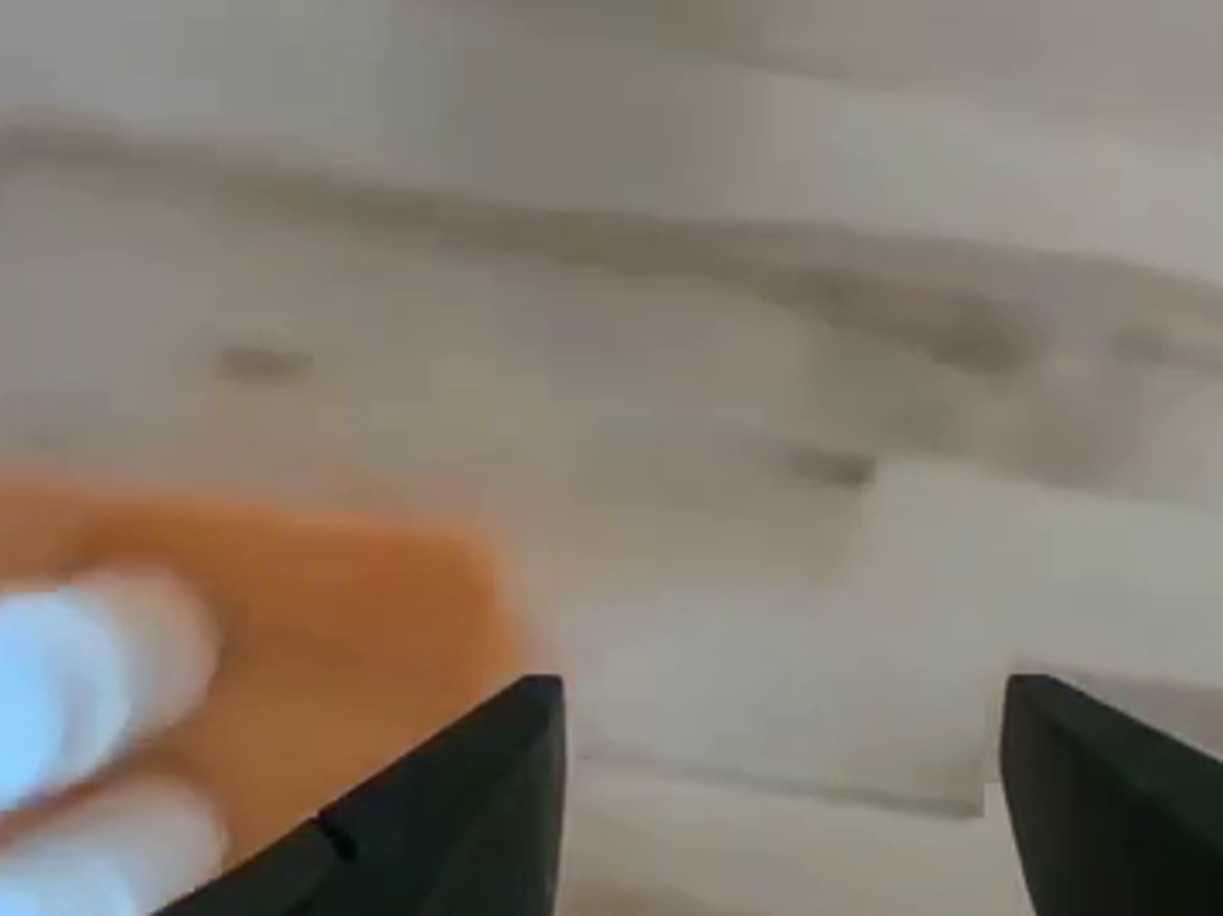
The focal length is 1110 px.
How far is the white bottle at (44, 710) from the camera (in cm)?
21.0
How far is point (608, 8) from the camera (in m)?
0.266
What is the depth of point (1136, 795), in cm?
8.0
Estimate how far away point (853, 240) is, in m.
0.272
